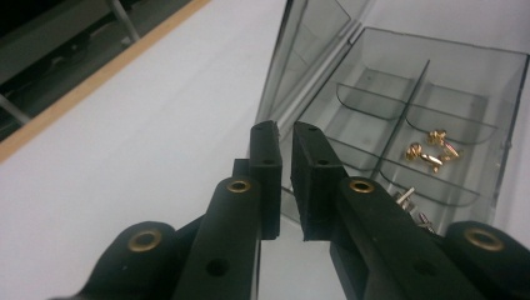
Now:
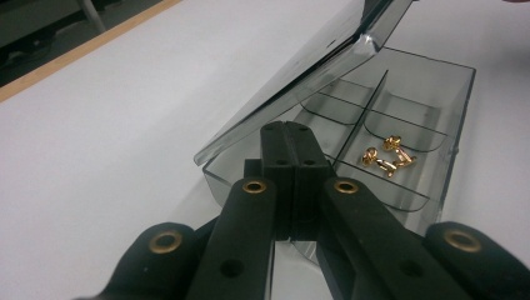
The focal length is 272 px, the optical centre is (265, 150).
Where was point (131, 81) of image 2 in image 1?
[173, 86]
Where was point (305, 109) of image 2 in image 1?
[344, 105]
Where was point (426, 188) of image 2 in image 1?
[476, 182]
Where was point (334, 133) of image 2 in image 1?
[375, 128]
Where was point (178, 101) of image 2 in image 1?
[218, 104]
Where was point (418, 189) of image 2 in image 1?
[465, 184]
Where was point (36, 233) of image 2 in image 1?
[108, 231]
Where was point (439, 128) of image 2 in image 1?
[487, 118]
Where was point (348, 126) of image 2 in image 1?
[389, 121]
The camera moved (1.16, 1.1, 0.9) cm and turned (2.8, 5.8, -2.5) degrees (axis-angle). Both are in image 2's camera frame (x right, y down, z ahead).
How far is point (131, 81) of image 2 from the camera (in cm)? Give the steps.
Match in image 1: (173, 86)
Lens distortion: small
With the camera's turn undone = (173, 86) rotated by (-2.8, -5.8, 2.5) degrees = (145, 93)
Parallax in x = 145 - 131 = 14 px
Pixels from centre = 145 - 265 = -120 px
Depth = (focal length * move right - pixels from centre * move ahead) / parallax = (272 * 1.16 - (-120) * 0.9) / 14 = (315.52 - (-108)) / 14 = 423.52 / 14 = 30.3 cm
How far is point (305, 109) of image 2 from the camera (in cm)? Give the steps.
Match in image 1: (344, 105)
Lens distortion: small
With the camera's turn undone = (344, 105) rotated by (-2.8, -5.8, 2.5) degrees = (316, 122)
Parallax in y = 122 - 109 = 13 px
Pixels from centre = 122 - 150 = -28 px
Depth = (focal length * move down - pixels from centre * move ahead) / parallax = (272 * 1.1 - (-28) * 0.9) / 13 = (299.2 - (-25.2)) / 13 = 324.4 / 13 = 25.0 cm
